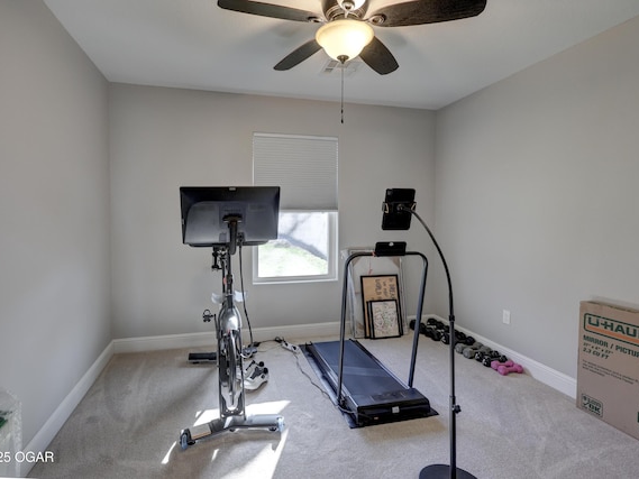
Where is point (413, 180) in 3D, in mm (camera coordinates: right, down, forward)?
(1133, -713, 4358)

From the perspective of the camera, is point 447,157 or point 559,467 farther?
point 447,157

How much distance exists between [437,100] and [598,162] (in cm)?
190

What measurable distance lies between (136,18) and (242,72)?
100cm

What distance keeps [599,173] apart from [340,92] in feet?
7.82

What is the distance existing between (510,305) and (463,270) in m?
0.73

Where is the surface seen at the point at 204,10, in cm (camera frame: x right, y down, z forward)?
(-71, -142, 229)

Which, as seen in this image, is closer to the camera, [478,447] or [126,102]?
[478,447]

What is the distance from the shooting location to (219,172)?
3771mm

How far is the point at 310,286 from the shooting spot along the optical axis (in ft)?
13.5

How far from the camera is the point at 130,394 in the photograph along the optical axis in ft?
9.23

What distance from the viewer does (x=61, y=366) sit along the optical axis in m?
2.41

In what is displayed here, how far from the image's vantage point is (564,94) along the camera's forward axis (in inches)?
109

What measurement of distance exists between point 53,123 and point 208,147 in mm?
1537

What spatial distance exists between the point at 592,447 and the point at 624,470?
200 millimetres

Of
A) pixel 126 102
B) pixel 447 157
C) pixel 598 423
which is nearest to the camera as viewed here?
pixel 598 423

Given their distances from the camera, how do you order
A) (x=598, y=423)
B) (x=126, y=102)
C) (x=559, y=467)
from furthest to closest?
1. (x=126, y=102)
2. (x=598, y=423)
3. (x=559, y=467)

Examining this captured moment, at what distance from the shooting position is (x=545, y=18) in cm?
231

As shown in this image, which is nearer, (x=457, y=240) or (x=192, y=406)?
(x=192, y=406)

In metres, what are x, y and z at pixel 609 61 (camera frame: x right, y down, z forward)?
(1.98, -1.22, 2.45)

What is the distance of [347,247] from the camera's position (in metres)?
4.19

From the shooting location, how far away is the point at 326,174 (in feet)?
13.4

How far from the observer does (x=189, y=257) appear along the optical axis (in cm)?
375
